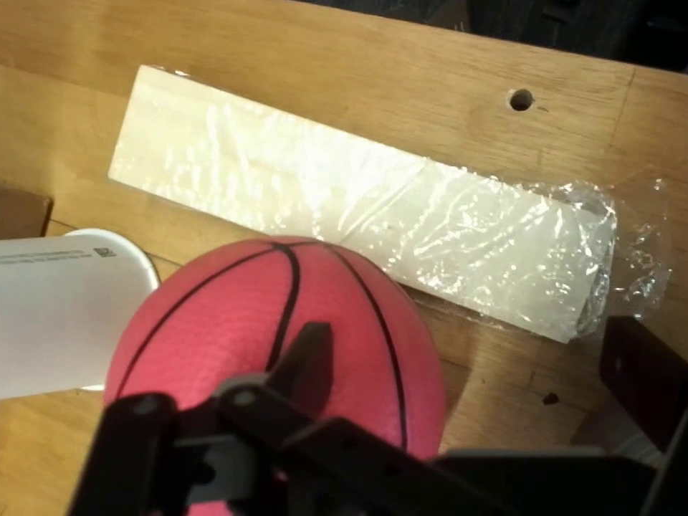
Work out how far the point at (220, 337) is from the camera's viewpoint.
Roughly 151 mm

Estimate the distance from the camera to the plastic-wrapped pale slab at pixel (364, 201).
Roughly 219 mm

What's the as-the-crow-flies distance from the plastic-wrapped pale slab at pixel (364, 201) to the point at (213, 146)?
Roughly 70 mm

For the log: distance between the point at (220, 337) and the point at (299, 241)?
Roughly 52 mm

